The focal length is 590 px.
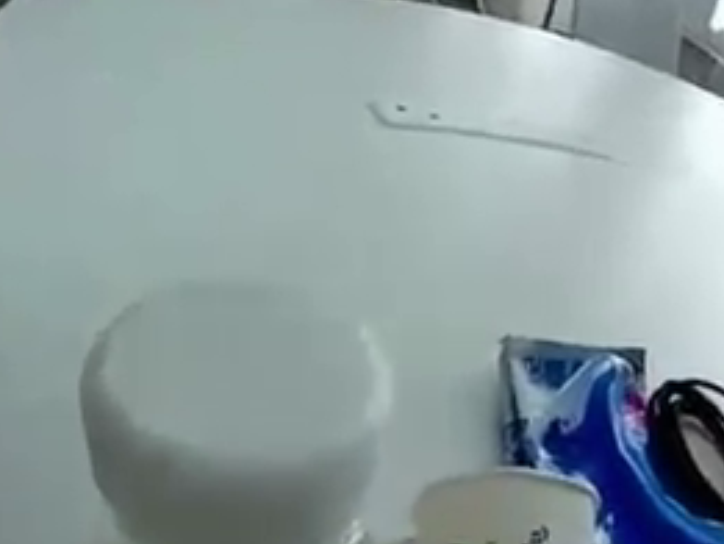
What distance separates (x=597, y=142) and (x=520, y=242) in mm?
324

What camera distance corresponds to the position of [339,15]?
859 mm

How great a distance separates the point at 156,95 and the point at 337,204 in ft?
0.752

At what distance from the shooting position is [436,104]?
61.5 centimetres

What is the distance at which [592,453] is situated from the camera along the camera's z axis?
0.251 meters

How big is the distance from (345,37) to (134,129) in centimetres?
40.2

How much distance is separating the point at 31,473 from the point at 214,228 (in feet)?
0.645

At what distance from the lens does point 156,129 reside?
1.508 feet

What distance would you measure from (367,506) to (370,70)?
54.2 centimetres

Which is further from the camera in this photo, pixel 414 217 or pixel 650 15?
pixel 650 15

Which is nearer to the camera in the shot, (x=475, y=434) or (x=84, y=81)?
(x=475, y=434)

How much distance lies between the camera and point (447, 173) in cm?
49.0

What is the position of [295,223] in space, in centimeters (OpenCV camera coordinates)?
(-4.3, -3.2, 38.4)

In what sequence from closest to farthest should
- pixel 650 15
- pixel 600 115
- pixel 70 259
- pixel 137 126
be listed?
pixel 70 259
pixel 137 126
pixel 600 115
pixel 650 15

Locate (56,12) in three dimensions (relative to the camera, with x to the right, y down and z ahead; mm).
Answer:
(-422, -419, 738)

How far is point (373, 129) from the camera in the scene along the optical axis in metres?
0.527

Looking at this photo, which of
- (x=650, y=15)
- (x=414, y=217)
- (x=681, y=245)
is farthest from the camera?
(x=650, y=15)

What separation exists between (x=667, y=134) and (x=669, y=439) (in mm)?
704

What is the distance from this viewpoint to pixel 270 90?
1.828 feet

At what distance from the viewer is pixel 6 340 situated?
0.261 meters

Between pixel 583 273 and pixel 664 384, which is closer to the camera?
pixel 664 384

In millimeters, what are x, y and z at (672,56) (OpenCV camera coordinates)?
(1070, -770, 1692)

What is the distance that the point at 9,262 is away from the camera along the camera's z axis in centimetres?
30.6
